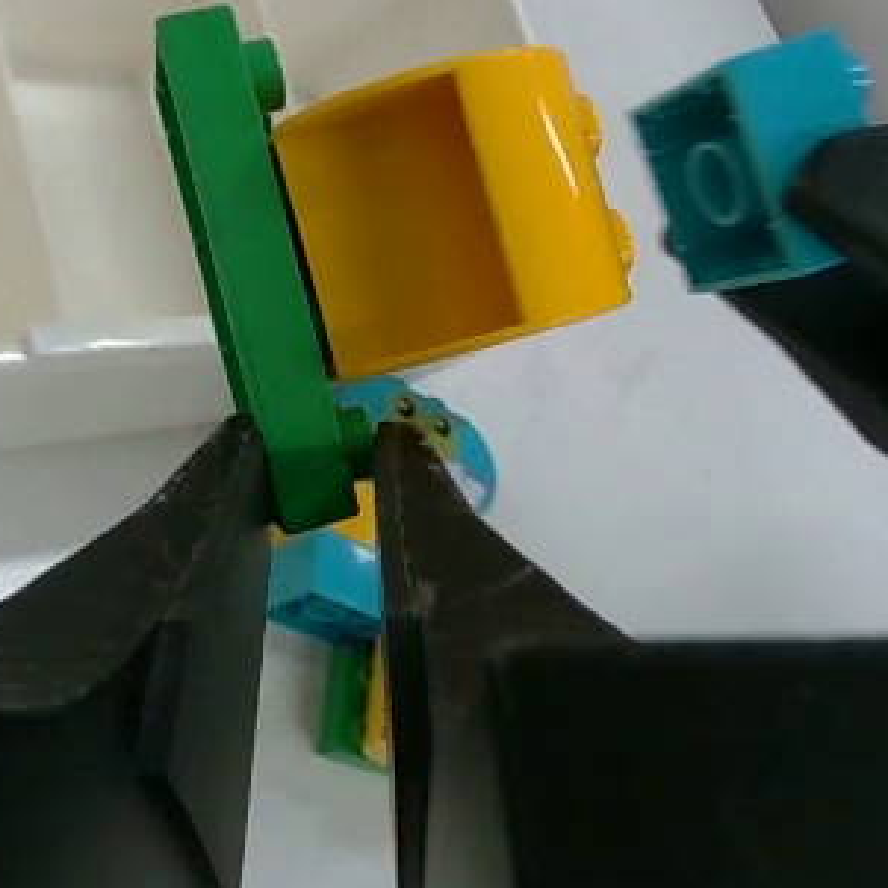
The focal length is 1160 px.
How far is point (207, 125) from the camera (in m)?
0.137
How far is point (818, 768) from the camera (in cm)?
3.2
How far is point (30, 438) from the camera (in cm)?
30.2
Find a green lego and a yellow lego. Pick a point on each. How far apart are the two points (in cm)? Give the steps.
Green lego: pixel (219, 84), depth ≈ 13.8 cm
Yellow lego: pixel (455, 228), depth ≈ 13.1 cm
Difference across the image ≈ 3.3 cm
Depth difference = 13.8 - 13.1 = 0.7 cm
Distance = √(difference across the image² + depth difference²) = √(3.3² + 0.7²) = 3.4 cm
